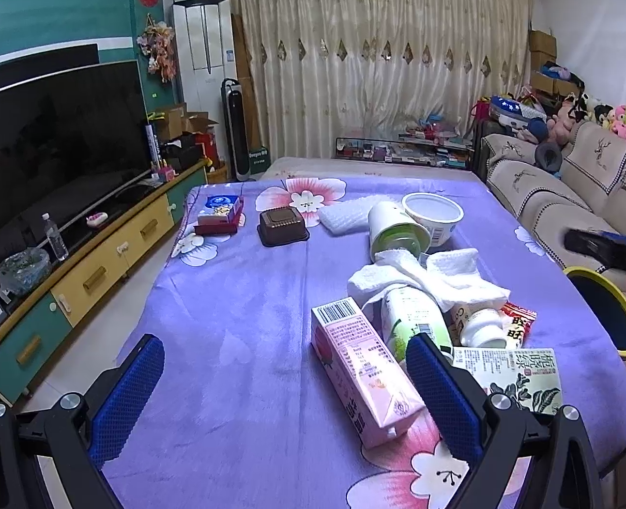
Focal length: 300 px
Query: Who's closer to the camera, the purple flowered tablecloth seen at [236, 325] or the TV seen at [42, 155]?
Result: the purple flowered tablecloth
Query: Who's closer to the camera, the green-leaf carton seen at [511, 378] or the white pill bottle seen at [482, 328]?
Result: the green-leaf carton
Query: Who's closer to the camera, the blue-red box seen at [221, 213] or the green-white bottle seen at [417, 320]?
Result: the green-white bottle
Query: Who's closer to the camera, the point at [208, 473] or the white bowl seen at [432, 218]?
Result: the point at [208, 473]
